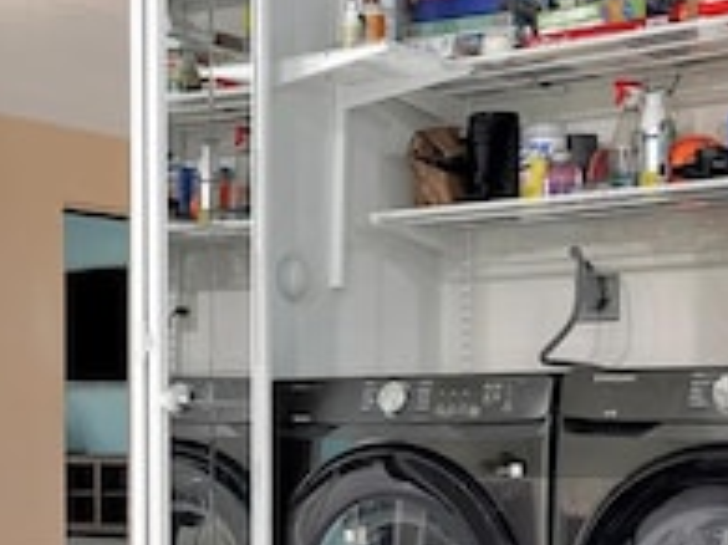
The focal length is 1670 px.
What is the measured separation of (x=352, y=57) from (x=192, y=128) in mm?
425

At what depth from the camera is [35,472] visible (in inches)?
332

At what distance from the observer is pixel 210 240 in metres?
3.31

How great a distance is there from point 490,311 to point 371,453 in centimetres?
71

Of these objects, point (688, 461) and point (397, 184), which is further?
point (397, 184)

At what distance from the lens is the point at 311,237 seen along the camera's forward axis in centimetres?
365

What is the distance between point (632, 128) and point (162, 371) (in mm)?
1200

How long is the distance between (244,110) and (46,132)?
535 cm

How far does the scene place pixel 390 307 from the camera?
3.85 meters

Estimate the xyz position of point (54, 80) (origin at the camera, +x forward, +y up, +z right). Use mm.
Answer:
(7510, 863, -1396)

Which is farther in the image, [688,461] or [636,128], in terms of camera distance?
[636,128]

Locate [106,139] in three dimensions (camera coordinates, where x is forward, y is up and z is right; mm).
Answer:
(8934, 708, -1382)

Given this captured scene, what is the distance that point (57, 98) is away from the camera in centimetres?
795

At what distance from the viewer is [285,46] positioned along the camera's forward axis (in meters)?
3.62

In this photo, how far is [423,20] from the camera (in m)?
3.77

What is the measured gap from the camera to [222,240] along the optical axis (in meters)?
3.34

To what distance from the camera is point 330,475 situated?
132 inches

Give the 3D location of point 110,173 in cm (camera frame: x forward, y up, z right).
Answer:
(894, 53, -136)

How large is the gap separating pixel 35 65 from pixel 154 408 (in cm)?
437

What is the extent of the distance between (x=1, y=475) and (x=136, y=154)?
5451mm
